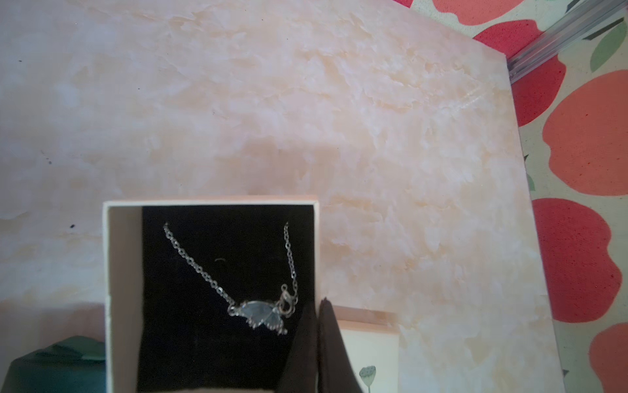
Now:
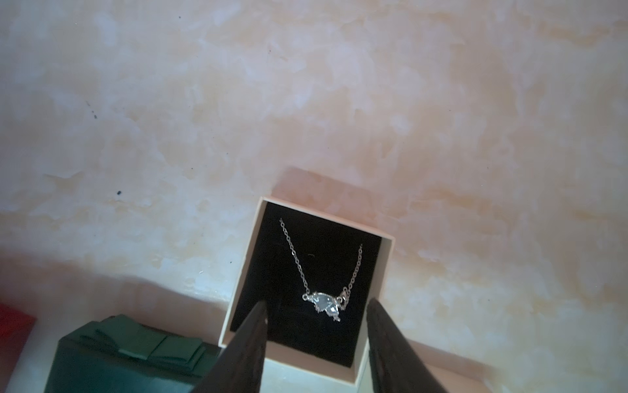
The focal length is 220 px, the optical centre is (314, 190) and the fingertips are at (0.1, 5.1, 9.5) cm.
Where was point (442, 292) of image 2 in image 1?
[351, 266]
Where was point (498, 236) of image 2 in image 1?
[378, 222]
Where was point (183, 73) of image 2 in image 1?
[141, 127]
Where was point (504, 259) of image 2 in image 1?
[384, 237]
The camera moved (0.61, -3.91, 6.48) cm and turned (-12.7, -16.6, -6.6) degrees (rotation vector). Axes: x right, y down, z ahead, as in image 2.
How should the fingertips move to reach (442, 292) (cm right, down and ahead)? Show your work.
Match in image 1: (351, 266)
Lens distortion: small
Without the rotation = (351, 266) rotated by (12.7, 16.6, 6.6) degrees = (411, 226)
Parallax in y = 226 − 292 = -66 px
Pixels from centre = 226 − 190 = 36 px
Depth = (focal length × move down − pixels from centre × move ahead) ÷ parallax = (220 × (-3.91) − 36 × 6.48) ÷ (-66) = (-860.2 − 233.28) ÷ (-66) = -1093.48 ÷ (-66) = 16.6 cm
Right of the camera ≈ 9.7 cm
Down from the camera ≈ 7.2 cm
From the fingertips = (right, down, depth) − fingertips = (9.7, 7.2, 16.6) − (0.1, 5.1, 9.5) = (9.6, 2.1, 7.1) cm
Between the fingers? no
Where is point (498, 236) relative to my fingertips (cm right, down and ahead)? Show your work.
Match in image 1: (378, 222)
Lens distortion: small
Without the rotation = (378, 222) rotated by (12.7, 16.6, 6.6) degrees = (453, 186)
Parallax in y = 186 − 236 = -50 px
Pixels from centre = 186 − 190 = -4 px
Depth = (focal length × move down − pixels from centre × move ahead) ÷ parallax = (220 × (-3.91) − (-4) × 6.48) ÷ (-50) = (-860.2 − (-25.92)) ÷ (-50) = -834.28 ÷ (-50) = 16.7 cm
Right of the camera ≈ 13.9 cm
Down from the camera ≈ 3.3 cm
From the fingertips = (right, down, depth) − fingertips = (13.9, 3.3, 16.7) − (0.1, 5.1, 9.5) = (13.8, -1.8, 7.2) cm
Between the fingers? no
